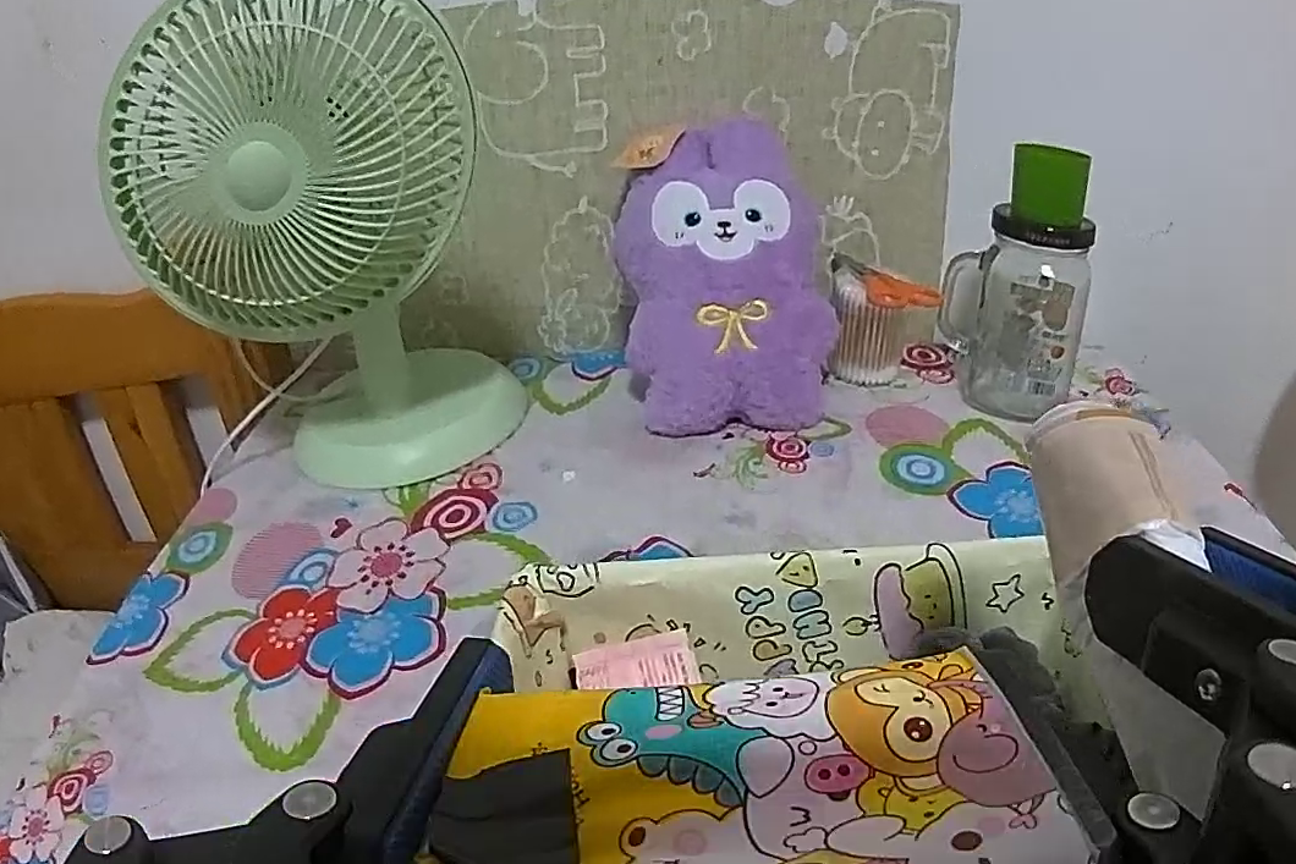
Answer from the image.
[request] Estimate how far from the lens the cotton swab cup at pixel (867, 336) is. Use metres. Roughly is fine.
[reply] I'd estimate 0.53 metres.
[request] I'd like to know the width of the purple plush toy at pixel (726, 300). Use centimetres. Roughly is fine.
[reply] 14 centimetres or so.
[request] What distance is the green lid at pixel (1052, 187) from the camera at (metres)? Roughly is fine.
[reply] 0.43 metres or so.
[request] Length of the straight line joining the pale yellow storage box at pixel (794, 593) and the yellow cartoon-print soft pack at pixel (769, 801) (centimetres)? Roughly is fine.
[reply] My estimate is 15 centimetres.
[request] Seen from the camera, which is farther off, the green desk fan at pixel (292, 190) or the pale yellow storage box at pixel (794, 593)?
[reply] the green desk fan
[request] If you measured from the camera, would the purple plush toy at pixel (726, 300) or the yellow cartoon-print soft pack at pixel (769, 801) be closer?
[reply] Going with the yellow cartoon-print soft pack.
